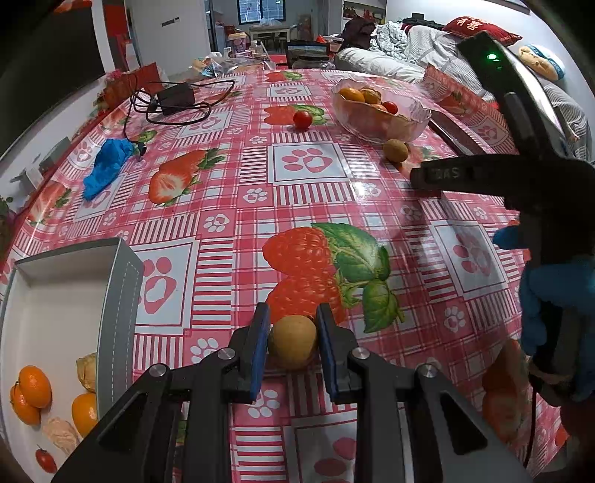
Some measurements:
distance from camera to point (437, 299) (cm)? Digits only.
13

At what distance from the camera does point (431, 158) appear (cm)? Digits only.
22

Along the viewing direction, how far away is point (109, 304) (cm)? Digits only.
10

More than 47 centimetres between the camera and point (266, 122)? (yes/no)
no

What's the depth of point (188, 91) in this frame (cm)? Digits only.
30

